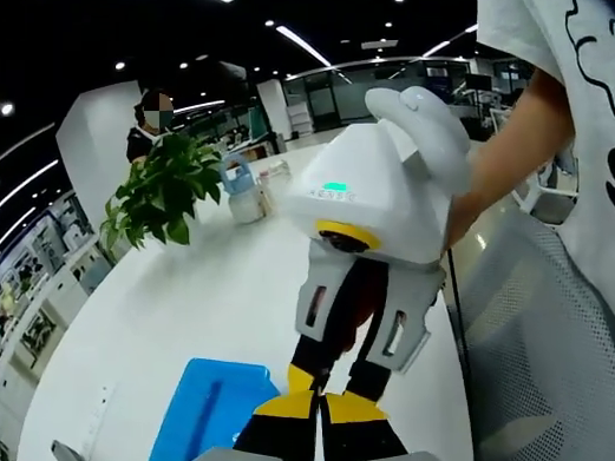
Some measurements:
How far does the potted plant lie from the point of view of this shot? Answer: The potted plant appears at a camera distance of 48.8 centimeters.
The spot at (471, 305) vs the spot at (281, 235): is the first one nearer the camera? True or false? Answer: True
Determine the distance from the spot at (210, 237) to the spot at (265, 449). Answer: Taking depth into account, the spot at (210, 237) and the spot at (265, 449) are 72.5 centimeters apart.
